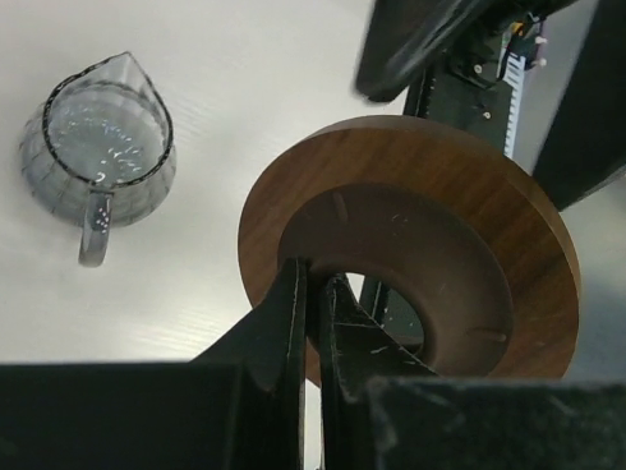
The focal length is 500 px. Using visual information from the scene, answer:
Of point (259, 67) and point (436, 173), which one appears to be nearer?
point (436, 173)

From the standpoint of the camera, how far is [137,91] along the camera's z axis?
33.4cm

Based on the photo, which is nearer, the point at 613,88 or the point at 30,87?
the point at 613,88

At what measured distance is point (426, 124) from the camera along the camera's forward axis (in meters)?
0.124

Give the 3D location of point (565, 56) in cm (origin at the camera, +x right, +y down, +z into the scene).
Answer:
(34.0, -24.0, 65.9)

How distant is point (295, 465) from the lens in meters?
0.065

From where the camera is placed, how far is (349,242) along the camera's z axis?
134mm

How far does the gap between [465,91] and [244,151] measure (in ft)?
0.917

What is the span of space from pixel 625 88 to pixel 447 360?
93 mm

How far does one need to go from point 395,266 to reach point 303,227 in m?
0.029

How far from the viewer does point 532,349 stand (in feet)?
0.433

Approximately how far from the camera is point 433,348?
5.34 inches

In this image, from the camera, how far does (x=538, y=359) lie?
13.3cm

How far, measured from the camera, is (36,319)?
0.357m

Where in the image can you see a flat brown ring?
(431,225)

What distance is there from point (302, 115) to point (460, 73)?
21.0 cm

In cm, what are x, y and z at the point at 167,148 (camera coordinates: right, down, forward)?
(-9.4, -5.6, 31.9)
